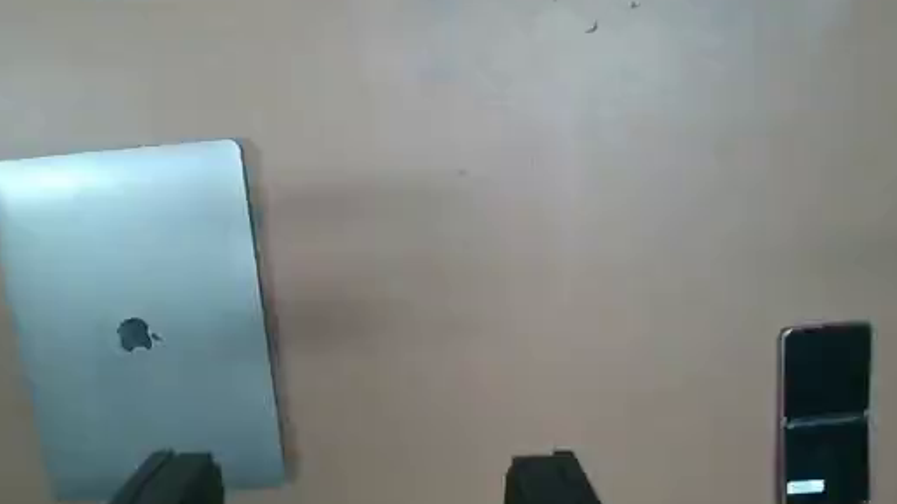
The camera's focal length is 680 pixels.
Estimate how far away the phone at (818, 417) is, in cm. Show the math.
True size: about 7.6 cm
Edges: (779, 417), (868, 418)
Size in the image = sqrt((868 - 779)^2 + (418 - 417)^2) = 89 px
Distance = focal length * true size / size in the image = 680 * 7.6 / 89 = 58.1 cm
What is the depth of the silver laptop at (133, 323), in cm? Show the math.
True size: about 21.1 cm
Edges: (19, 339), (261, 306)
Size in the image = sqrt((261 - 19)^2 + (339 - 306)^2) = 244 px
Distance = focal length * true size / size in the image = 680 * 21.1 / 244 = 58.8 cm
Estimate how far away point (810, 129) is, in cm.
52.6
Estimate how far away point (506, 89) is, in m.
0.525
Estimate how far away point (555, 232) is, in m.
0.546
